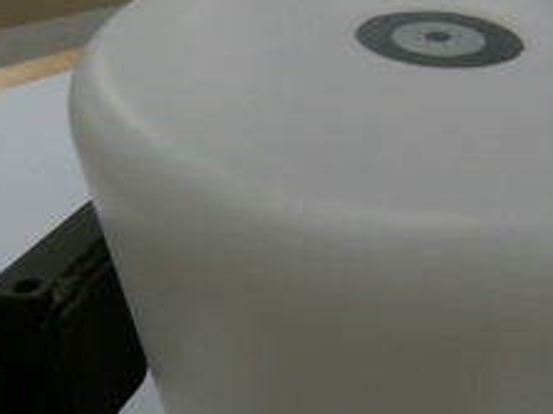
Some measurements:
(1) What's the camera depth reading for the surface at (140, 28)?
Solution: Approximately 7.3 centimeters
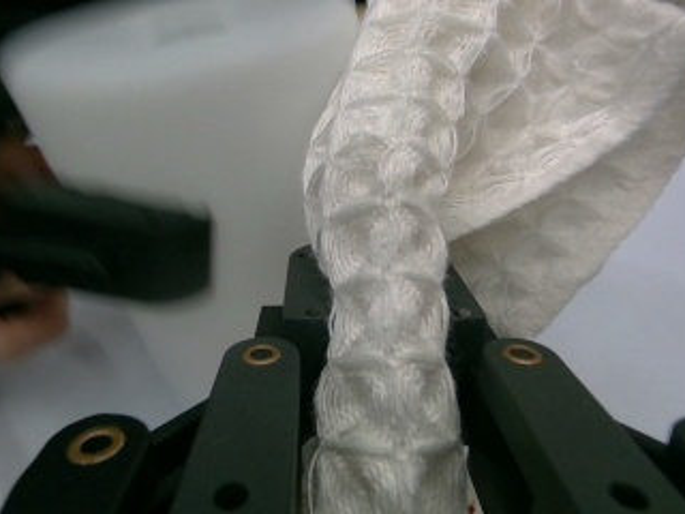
(2) What's the camera depth reading for the cloth at (516, 138)?
Solution: Approximately 10.6 centimeters
